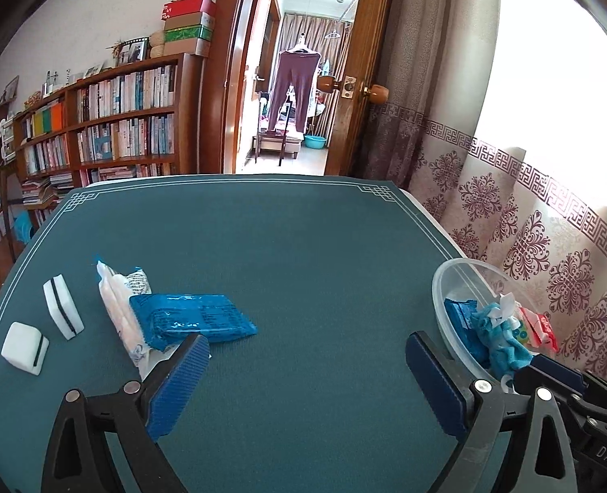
Q1. In this picture, how far from the camera is the spot at pixel (116, 300)?
A1. Roughly 0.168 meters from the viewpoint.

Q2. Between the spot at pixel (251, 420) and the spot at pixel (342, 132), which is nearer the lens?
A2. The spot at pixel (251, 420), I think.

Q3. In this photo, does the spot at pixel (453, 370) lie less than 0.2 meters from the point the shot was taken from?
A3. yes

Q4. quick check: the spot at pixel (267, 471) or the spot at pixel (275, 103) closer to cam?
A4. That would be the spot at pixel (267, 471).

Q5. Would you say the spot at pixel (293, 105) lies more than 3 meters from where the camera is?
A5. no

Q6. Measure the spot at pixel (267, 471) to the spot at pixel (251, 420), straight line.
A6. Roughly 0.045 meters in a straight line.

Q7. Measure the spot at pixel (116, 300) to the spot at pixel (293, 105), straight line.
A7. It's about 2.693 meters.

